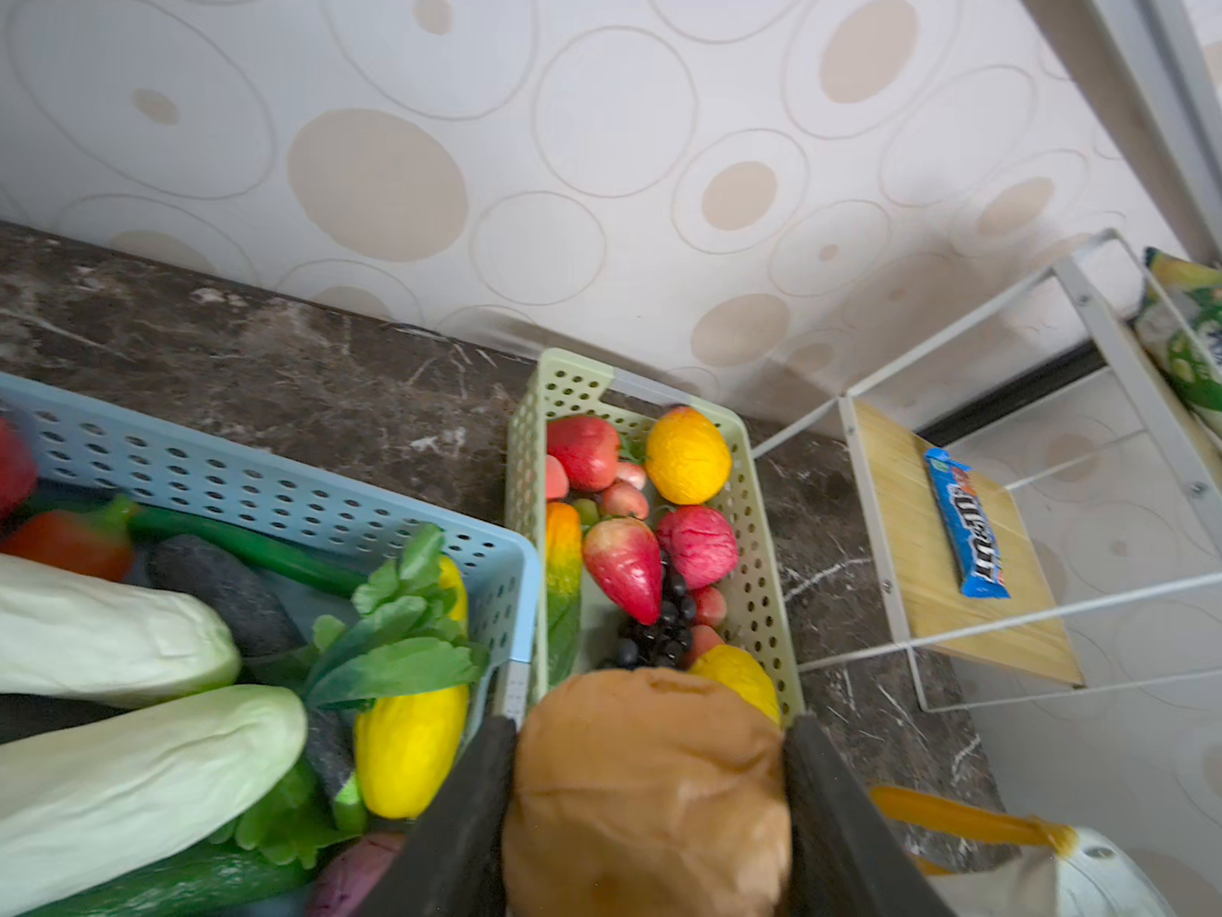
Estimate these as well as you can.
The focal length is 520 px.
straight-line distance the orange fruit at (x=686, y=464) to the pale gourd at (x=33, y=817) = 35.2 centimetres
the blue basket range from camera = 23.3 centimetres
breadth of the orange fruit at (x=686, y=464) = 6.6 centimetres
